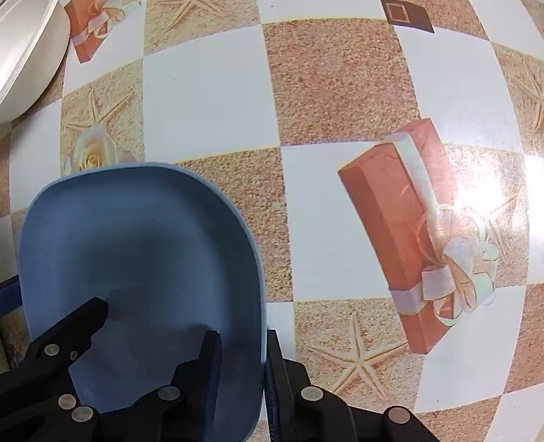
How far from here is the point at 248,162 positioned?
15.5cm

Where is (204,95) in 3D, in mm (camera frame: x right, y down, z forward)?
(-38, -77, 157)

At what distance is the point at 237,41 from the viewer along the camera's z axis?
0.500 ft

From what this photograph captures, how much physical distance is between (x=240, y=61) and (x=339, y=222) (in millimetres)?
111

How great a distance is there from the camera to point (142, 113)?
16.3 centimetres

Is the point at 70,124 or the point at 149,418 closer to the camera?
the point at 149,418

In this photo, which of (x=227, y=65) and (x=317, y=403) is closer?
(x=317, y=403)

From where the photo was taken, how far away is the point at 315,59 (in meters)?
0.147

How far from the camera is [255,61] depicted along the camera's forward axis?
0.152 meters

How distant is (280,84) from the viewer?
0.150 m

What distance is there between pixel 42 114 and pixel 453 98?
309 mm

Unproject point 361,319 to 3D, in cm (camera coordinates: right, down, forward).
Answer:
(5.1, 5.4, 14.8)

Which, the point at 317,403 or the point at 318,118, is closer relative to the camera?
the point at 317,403

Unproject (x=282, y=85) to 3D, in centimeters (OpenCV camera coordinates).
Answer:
(0.8, -7.8, 15.0)

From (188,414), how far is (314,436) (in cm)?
3.4

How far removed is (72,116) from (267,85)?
0.500 feet

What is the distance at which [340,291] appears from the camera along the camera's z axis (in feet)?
0.490

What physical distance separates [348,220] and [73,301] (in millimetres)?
152

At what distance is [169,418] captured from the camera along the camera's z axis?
0.057m

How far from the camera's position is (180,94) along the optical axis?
0.521 feet

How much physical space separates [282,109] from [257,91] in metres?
0.019
